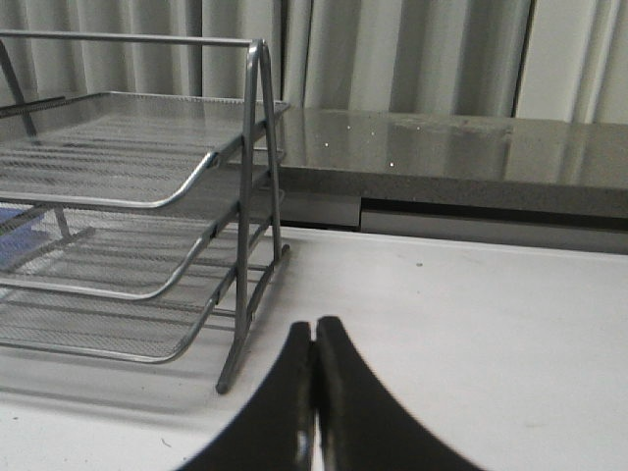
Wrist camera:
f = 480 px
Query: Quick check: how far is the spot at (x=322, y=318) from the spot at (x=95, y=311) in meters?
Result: Around 0.433 m, point to point.
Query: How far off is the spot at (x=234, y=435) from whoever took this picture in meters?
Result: It's 0.069 m away.
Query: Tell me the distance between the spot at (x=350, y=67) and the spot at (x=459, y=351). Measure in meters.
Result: Estimated: 0.978 m.
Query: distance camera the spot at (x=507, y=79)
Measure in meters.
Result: I'd say 1.170 m.
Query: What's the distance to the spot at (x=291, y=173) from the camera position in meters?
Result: About 0.688 m from the camera.
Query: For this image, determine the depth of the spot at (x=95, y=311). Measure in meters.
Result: It's roughly 0.484 m from the lens.
